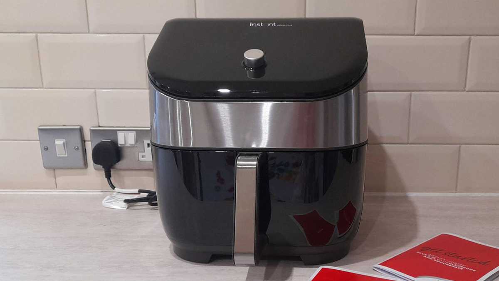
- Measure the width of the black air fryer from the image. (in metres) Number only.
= 0.323
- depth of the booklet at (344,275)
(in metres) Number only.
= 0.957
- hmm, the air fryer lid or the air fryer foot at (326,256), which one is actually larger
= air fryer lid
